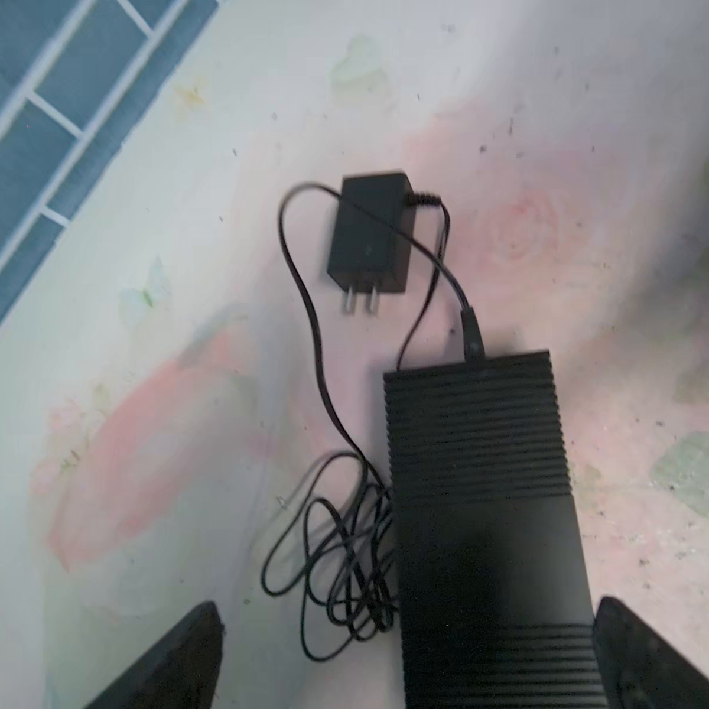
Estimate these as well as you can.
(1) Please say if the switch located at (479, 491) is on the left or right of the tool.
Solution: To reach the switch located at (479, 491), the hand has to go right.
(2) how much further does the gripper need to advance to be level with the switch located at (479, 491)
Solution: The along-axis distance from the fingertips to the switch located at (479, 491) works out to 2.1in.
